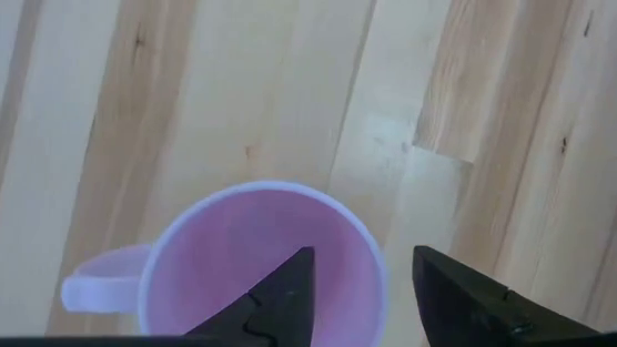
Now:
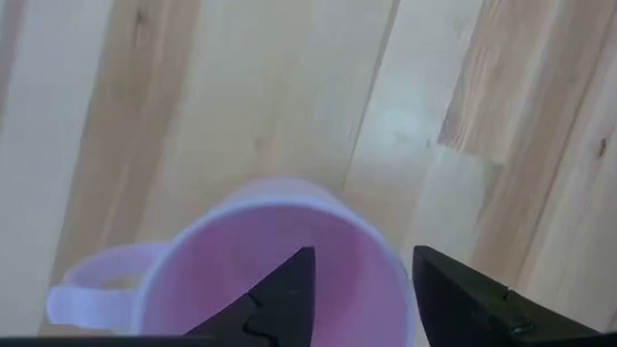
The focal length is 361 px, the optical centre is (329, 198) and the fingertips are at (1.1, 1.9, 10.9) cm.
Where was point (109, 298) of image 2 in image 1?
[117, 285]
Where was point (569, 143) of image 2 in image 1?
[533, 142]
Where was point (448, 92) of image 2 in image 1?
[420, 99]
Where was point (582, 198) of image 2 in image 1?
[548, 193]
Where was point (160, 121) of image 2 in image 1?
[158, 132]
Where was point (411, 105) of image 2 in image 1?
[386, 112]
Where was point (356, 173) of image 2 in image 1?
[339, 175]
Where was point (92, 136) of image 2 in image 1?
[96, 149]
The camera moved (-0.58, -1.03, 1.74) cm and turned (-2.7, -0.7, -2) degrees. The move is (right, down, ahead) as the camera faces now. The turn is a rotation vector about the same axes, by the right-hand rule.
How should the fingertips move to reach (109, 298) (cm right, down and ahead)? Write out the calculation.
Same point in image 1: (117, 285)
Lens distortion: small
With the camera's turn undone = (117, 285) rotated by (2.7, 0.7, 2) degrees = (122, 259)
Parallax in y = 259 - 298 = -39 px
Pixels from centre = 259 - 198 = 61 px
Depth = (focal length · move down - pixels from centre · move ahead) / parallax = (361 · (-1.03) - 61 · 1.74) / (-39) = (-371.83 - 106.14) / (-39) = -477.97 / (-39) = 12.3 cm
Right of the camera = (x - centre x) · depth / focal length = (109 - 329) · 12.3 / 361 = -7.5 cm
Down from the camera = (y - centre y) · depth / focal length = (298 - 198) · 12.3 / 361 = 3.4 cm
Offset = (right, down, depth) - fingertips = (-7.5, 3.4, 12.3) - (1.1, 1.9, 10.9) = (-8.6, 1.5, 1.4) cm
If I closed now, would that point be between the fingertips? no
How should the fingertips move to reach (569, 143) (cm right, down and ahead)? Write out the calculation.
Same point in image 1: (533, 142)
Lens distortion: small
With the camera's turn undone = (533, 142) rotated by (2.7, 0.7, 2) degrees = (543, 131)
Parallax in x = 543 - 569 = -26 px
Pixels from centre = 543 - 329 = 214 px
Depth = (focal length · move right - pixels from centre · move ahead) / parallax = (361 · (-0.58) - 214 · 1.74) / (-26) = (-209.38 - 372.36) / (-26) = -581.74 / (-26) = 22.4 cm
Right of the camera ≈ 15.1 cm
Down from the camera ≈ -3.4 cm
Offset = (right, down, depth) - fingertips = (15.1, -3.4, 22.4) - (1.1, 1.9, 10.9) = (14.0, -5.3, 11.5) cm
If I closed now, would that point be between the fingertips? no
